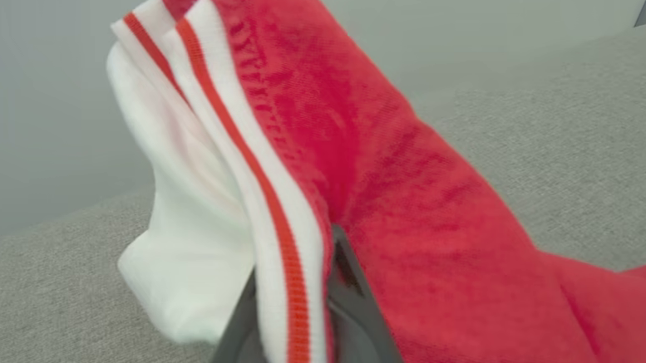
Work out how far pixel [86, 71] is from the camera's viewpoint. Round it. 19 in.
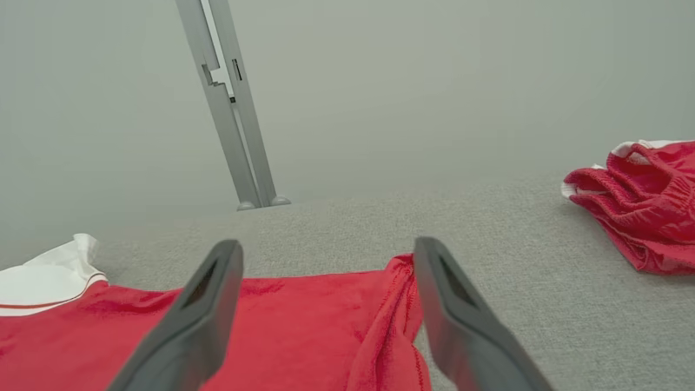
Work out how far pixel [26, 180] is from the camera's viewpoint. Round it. 32 in.
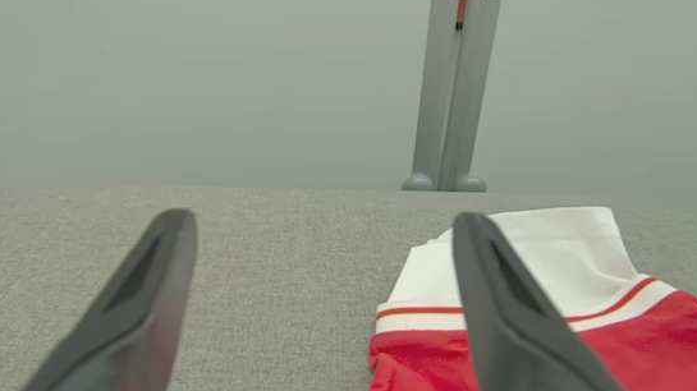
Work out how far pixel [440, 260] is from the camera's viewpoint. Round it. 13 in.
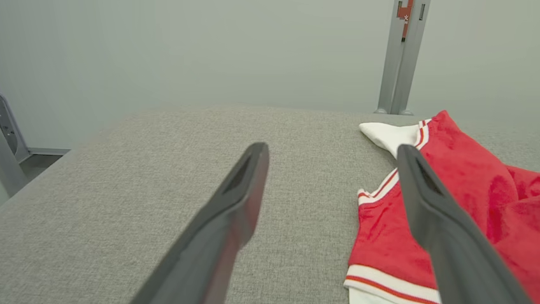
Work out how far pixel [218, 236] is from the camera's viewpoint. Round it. 3 in.
